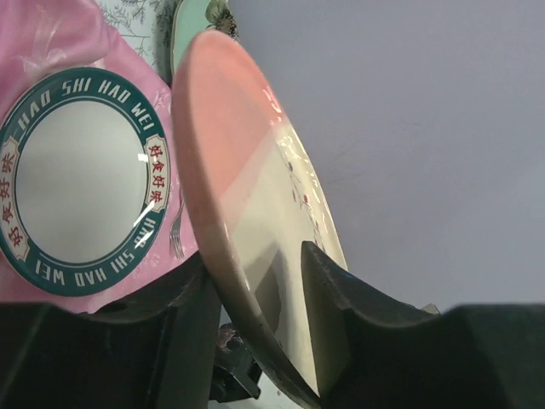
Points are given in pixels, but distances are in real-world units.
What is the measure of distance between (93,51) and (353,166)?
435mm

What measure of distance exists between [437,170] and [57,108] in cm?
51.9

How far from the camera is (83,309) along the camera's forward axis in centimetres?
31.9

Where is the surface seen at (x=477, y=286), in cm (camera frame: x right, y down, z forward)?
(36.6, 13.7, 57.2)

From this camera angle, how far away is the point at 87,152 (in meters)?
0.30

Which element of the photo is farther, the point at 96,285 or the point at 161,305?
the point at 96,285

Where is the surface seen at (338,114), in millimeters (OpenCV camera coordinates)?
(122, -156, 561)

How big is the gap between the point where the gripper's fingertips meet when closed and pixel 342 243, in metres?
0.51

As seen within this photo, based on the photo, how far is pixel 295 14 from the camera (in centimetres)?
53.6

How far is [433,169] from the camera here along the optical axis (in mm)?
536

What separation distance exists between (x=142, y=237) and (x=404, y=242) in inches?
17.47

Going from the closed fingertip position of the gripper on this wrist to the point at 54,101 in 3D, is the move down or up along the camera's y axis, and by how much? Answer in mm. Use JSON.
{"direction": "up", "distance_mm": 99}

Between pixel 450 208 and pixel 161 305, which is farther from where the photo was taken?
pixel 450 208

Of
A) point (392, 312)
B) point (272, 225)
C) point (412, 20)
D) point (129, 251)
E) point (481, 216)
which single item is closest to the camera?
point (392, 312)

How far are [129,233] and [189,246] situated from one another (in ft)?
0.46

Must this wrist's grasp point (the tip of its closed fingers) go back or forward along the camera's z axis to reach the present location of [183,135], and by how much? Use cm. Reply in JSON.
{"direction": "back", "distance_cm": 4.3}

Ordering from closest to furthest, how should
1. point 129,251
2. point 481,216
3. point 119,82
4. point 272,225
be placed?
point 272,225 < point 119,82 < point 129,251 < point 481,216

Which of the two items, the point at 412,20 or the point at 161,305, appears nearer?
the point at 161,305

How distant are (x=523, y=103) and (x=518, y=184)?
0.12 m

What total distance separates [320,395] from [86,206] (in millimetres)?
280

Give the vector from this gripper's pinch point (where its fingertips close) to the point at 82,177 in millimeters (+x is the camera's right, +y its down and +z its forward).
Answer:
(-162, -45, 145)

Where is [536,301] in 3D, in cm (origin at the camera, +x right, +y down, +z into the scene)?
(44.7, 15.4, 54.3)

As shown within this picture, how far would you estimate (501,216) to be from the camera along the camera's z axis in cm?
52.3

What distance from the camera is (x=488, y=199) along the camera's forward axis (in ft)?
1.71

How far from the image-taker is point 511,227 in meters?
0.52

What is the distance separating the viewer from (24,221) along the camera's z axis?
0.808 ft

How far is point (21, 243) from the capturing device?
0.795 ft
